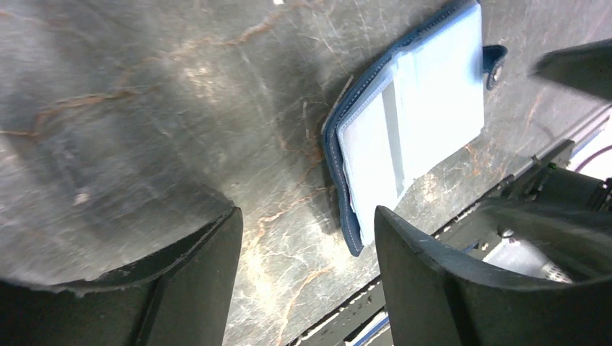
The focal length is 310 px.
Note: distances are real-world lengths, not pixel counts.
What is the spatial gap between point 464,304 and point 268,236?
122 millimetres

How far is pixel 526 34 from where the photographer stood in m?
0.265

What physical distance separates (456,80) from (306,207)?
12.8 cm

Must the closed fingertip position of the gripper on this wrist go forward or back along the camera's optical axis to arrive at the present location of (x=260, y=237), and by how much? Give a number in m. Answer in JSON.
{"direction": "forward", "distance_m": 0.019}

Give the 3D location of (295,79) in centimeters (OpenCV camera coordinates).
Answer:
(-0.7, -4.4, 14.5)

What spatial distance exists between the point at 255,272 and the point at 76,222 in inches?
3.61

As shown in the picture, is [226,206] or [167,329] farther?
[226,206]

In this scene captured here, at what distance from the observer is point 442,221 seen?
0.989 ft

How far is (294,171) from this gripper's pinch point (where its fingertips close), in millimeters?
27

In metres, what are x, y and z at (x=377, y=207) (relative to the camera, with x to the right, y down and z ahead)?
(0.032, 0.016, 0.150)

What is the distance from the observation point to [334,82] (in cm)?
16.0

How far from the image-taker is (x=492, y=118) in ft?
0.938

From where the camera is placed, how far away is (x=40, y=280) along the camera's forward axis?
113 mm

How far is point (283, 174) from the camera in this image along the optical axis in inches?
6.38

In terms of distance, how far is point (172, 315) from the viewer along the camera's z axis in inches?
2.95

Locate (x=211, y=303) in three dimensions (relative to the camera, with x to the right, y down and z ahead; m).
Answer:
(-0.033, 0.044, 0.104)

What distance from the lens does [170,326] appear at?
74 millimetres

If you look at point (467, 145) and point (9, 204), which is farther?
point (467, 145)

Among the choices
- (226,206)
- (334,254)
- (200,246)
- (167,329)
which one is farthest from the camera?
(334,254)

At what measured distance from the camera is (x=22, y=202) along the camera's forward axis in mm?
101

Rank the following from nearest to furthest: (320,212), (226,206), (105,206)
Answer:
(105,206) → (226,206) → (320,212)

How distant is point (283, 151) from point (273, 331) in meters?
0.127

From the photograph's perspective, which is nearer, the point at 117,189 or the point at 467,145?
the point at 117,189

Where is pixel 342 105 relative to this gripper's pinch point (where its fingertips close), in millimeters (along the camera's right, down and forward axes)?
(17, -51, 1)

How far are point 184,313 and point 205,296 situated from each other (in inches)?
0.62

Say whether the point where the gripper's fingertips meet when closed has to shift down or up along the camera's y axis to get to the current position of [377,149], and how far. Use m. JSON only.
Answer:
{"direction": "up", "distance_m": 0.032}
